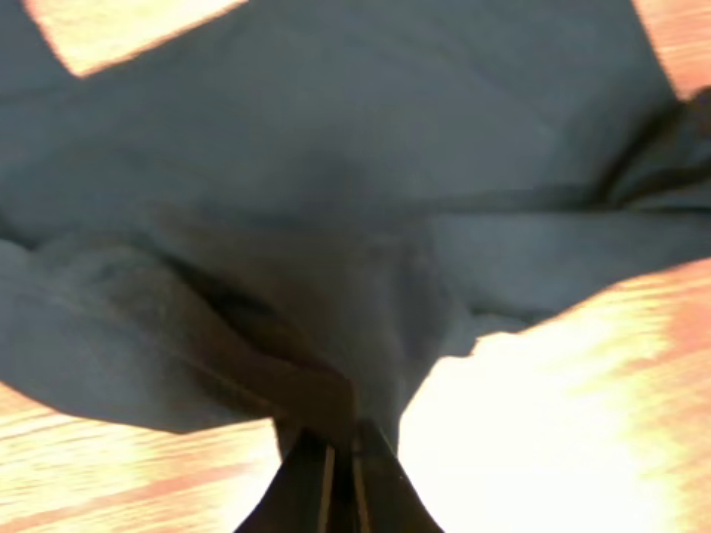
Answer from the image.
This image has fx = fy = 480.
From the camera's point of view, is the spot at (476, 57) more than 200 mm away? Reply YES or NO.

YES

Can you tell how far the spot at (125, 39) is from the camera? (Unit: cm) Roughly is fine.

About 32 cm

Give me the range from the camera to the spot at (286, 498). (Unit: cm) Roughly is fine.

About 6 cm

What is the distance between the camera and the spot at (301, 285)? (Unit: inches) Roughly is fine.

About 13 in

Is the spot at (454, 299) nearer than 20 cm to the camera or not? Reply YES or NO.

NO

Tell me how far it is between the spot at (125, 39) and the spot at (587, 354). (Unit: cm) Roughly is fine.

About 40 cm

